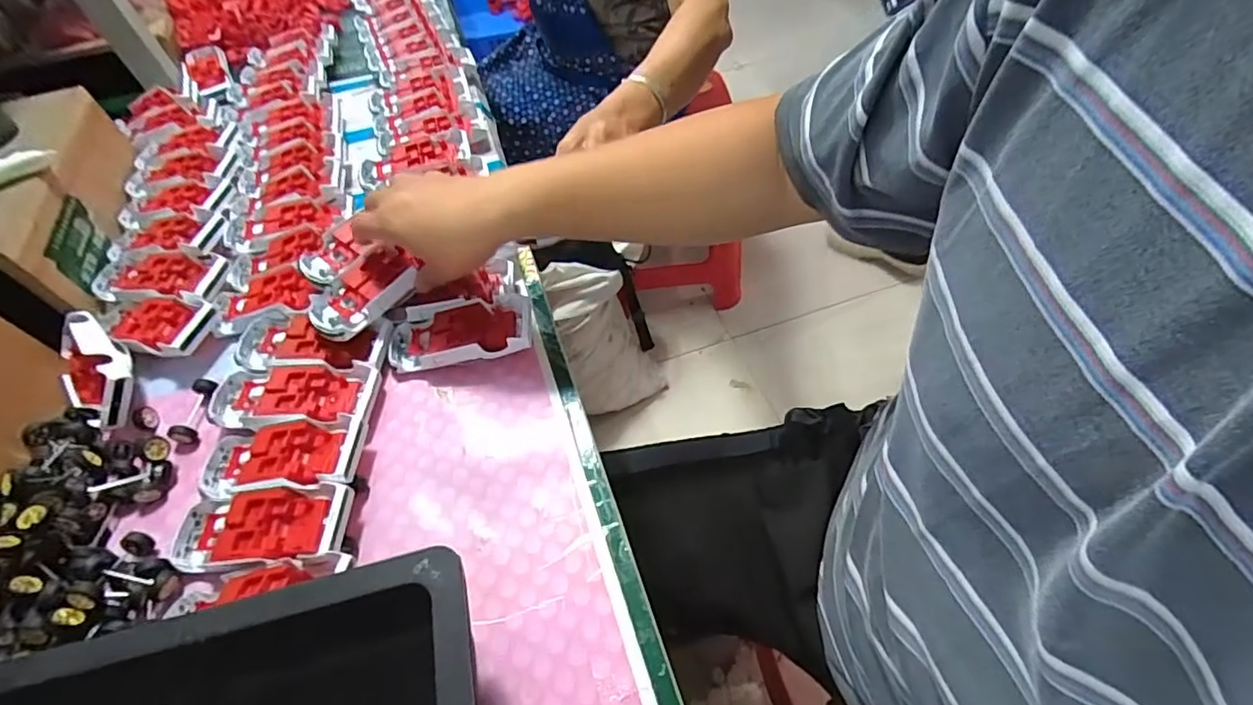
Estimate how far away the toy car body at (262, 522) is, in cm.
38.9
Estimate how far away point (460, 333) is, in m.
0.470
